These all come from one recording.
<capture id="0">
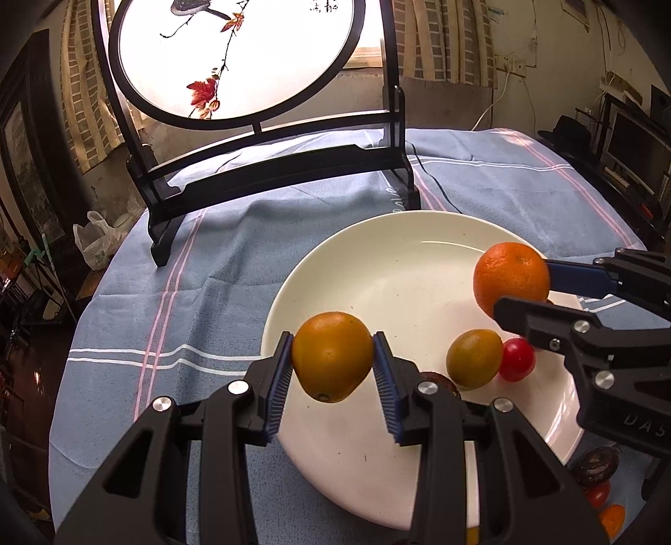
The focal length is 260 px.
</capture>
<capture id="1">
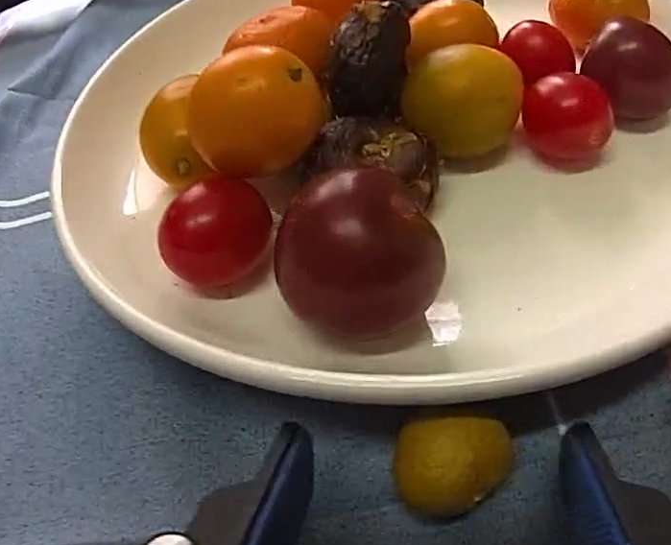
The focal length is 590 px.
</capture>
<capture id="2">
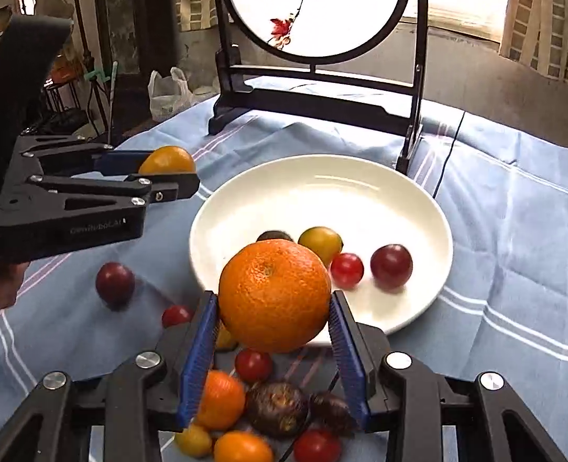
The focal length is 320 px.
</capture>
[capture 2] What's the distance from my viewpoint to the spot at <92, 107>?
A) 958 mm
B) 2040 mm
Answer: B
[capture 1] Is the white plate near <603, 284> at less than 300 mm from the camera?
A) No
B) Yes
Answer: B
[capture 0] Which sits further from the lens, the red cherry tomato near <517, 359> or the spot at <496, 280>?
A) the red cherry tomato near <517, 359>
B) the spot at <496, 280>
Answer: A
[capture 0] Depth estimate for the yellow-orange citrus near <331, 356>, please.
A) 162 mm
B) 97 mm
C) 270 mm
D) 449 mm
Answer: B
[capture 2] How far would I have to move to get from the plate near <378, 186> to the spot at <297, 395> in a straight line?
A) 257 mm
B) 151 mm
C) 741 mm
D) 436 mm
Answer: A
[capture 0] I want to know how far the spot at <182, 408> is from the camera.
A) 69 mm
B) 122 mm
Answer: A
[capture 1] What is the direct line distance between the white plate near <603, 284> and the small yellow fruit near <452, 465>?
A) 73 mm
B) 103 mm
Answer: A
